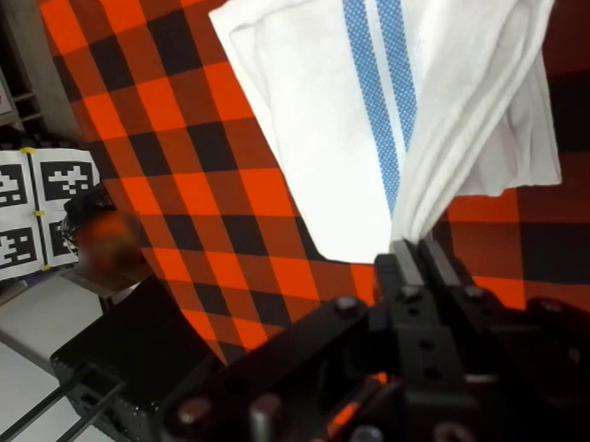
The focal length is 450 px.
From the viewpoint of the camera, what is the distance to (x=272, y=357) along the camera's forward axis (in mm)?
100

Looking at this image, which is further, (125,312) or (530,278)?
(125,312)

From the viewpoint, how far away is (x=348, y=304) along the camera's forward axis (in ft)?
0.391

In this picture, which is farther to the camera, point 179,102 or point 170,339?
point 170,339

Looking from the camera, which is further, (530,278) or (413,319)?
(530,278)

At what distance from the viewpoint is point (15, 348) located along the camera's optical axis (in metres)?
1.787

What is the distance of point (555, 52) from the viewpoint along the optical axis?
0.660ft

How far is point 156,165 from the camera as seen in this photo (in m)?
0.427

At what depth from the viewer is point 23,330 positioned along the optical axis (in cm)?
185.9

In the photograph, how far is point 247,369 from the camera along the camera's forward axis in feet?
0.319

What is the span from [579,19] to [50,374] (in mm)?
1883

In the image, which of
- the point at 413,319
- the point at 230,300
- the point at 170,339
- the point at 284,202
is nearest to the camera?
the point at 413,319

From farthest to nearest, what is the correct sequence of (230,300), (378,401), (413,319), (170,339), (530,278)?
(170,339) → (230,300) → (530,278) → (413,319) → (378,401)

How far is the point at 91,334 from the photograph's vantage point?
1.394 metres

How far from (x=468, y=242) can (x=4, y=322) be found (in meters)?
2.107

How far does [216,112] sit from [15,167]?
163.7 centimetres

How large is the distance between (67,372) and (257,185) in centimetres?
122.5

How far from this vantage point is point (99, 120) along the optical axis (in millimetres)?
441

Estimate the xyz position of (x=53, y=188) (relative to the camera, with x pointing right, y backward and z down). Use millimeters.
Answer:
(-923, -1814, -127)

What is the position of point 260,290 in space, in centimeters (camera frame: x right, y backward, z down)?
(-3.2, -43.2, 6.6)

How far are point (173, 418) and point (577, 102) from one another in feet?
0.718

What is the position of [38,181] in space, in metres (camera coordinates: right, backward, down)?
(-0.954, -1.765, -0.148)
